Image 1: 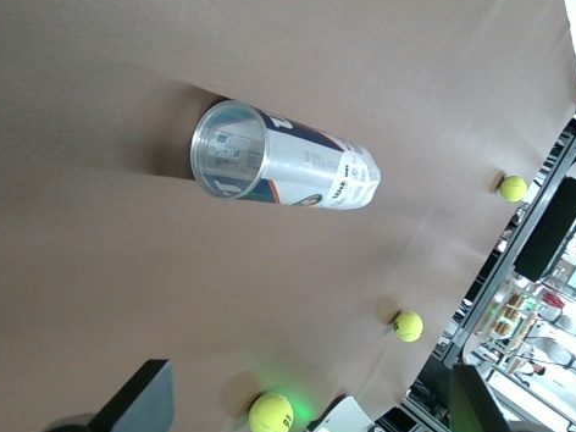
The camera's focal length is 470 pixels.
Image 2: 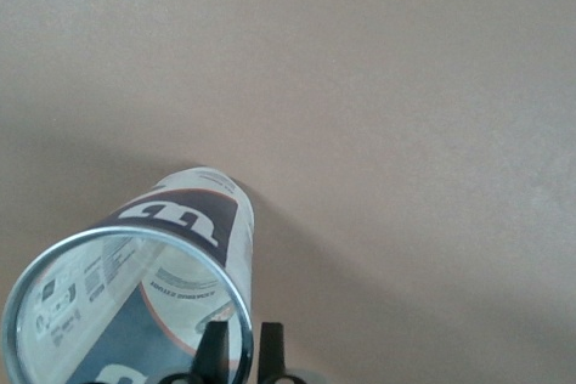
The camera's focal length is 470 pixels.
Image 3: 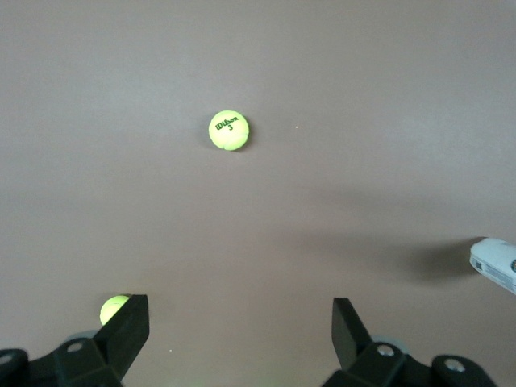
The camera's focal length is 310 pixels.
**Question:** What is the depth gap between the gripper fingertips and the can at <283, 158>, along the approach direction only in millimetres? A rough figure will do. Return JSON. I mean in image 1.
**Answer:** {"value_mm": 209}

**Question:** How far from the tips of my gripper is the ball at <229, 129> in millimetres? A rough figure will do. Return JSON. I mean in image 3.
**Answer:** {"value_mm": 396}

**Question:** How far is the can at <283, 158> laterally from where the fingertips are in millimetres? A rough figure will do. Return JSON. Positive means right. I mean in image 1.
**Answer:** {"right_mm": -35}

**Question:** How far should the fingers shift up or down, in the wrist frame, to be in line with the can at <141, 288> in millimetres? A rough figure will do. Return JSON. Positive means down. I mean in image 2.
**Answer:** {"down_mm": -5}

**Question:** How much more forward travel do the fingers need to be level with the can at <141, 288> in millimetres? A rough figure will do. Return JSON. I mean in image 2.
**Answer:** {"value_mm": 79}

